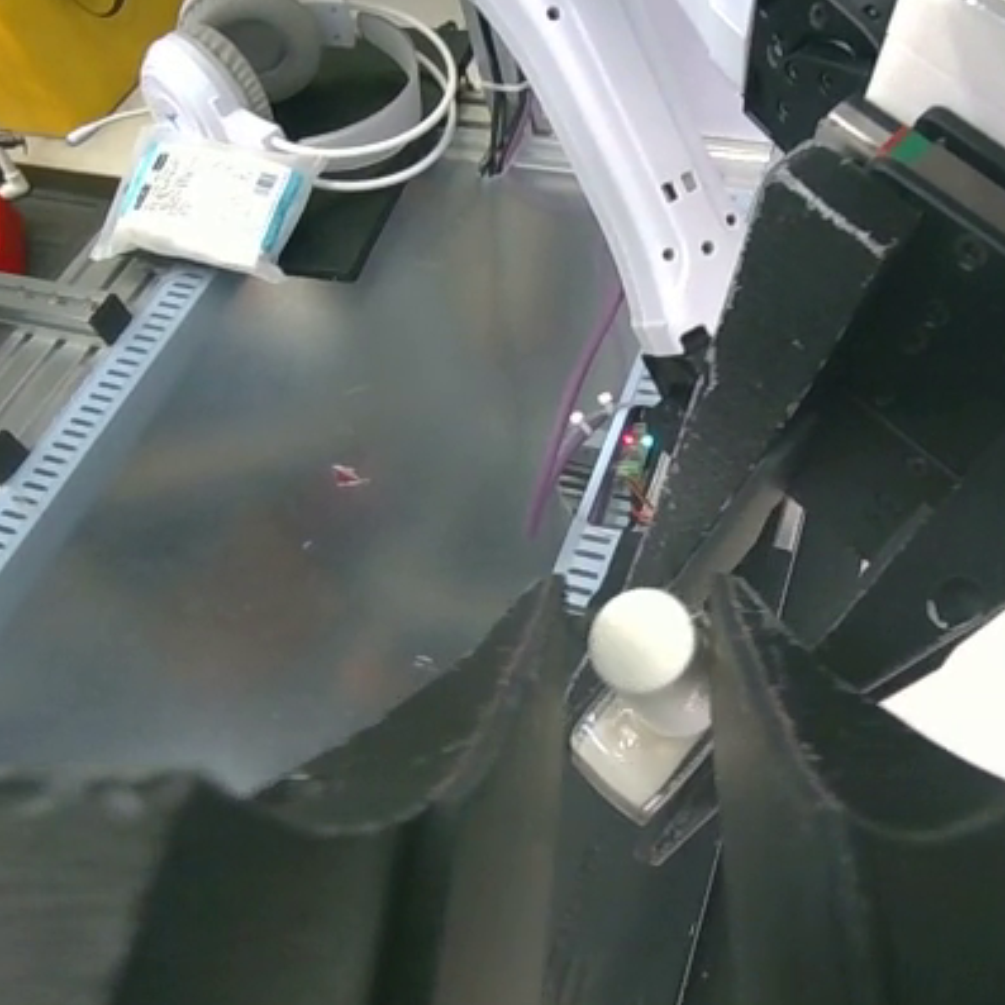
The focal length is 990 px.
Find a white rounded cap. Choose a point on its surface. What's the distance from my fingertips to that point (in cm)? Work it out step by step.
Where the fingertips would meet: pixel (636, 605), depth ≈ 14.9 cm
White rounded cap: pixel (639, 646), depth ≈ 14.2 cm
Ahead = object depth - fingertip depth = 14.2 - 14.9 = -0.7 cm
Right of the fingertips ≈ 0.0 cm
Down from the fingertips ≈ 0.5 cm
Distance = √(ahead² + right² + down²) = √((-0.7)² + 0.0² + 0.5²) = 0.9 cm
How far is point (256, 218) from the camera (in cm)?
66.8
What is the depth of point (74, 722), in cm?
53.9
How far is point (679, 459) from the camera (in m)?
0.168
